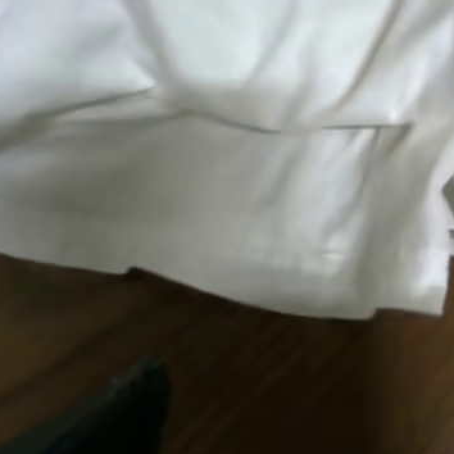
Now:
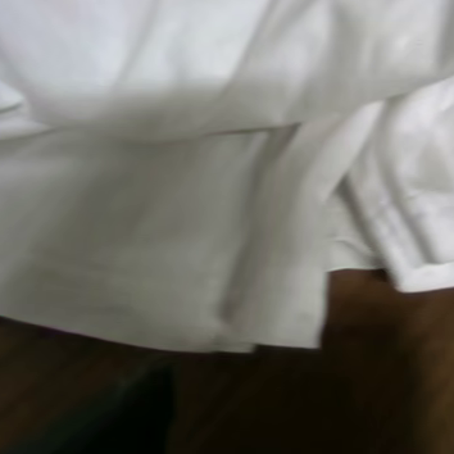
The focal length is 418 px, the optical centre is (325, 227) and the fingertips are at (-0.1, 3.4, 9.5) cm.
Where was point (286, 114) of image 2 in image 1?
[402, 114]
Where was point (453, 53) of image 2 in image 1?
out of view
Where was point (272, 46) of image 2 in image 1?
[397, 54]
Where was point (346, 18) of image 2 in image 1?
out of view
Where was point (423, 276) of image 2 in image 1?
out of view
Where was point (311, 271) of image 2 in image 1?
[437, 249]
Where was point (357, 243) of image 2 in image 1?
out of view
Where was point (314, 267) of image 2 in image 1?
[440, 246]
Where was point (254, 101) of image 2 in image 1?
[375, 100]
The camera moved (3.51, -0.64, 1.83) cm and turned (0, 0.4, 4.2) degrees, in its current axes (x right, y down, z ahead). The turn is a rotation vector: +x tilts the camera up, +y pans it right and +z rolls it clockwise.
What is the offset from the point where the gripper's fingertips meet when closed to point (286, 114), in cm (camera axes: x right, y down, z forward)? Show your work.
Match in image 1: (402, 114)
Lens distortion: small
With the camera's turn undone = (402, 114) rotated by (0, -0.4, -4.2) degrees = (391, 109)
Parallax in x = 391 - 286 = 105 px
Pixels from centre = 391 - 325 = 66 px
Depth = (focal length * move right - pixels from centre * move ahead) / parallax = (418 * 3.51 - 66 * 1.83) / 105 = (1467.18 - 120.78) / 105 = 1346.4 / 105 = 12.8 cm
Right of the camera = (x - centre x) * depth / focal length = (286 - 325) * 12.8 / 418 = -1.2 cm
Down from the camera = (y - centre y) * depth / focal length = (114 - 227) * 12.8 / 418 = -3.5 cm
From the fingertips = (right, down, depth) - fingertips = (-1.2, -3.5, 12.8) - (-0.1, 3.4, 9.5) = (-1.1, -6.9, 3.3) cm
Between the fingers? no
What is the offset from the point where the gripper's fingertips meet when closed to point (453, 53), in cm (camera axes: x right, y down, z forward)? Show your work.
Match in image 1: out of view, so can't triangulate
Depth: about 11.2 cm
Right of the camera = (x - centre x) * depth / focal length = (453 - 325) * 11.2 / 418 = 3.4 cm
Down from the camera = (y - centre y) * depth / focal length = (53 - 227) * 11.2 / 418 = -4.7 cm
From the fingertips = (right, down, depth) - fingertips = (3.4, -4.7, 11.2) - (-0.1, 3.4, 9.5) = (3.5, -8.1, 1.7) cm
Between the fingers? no
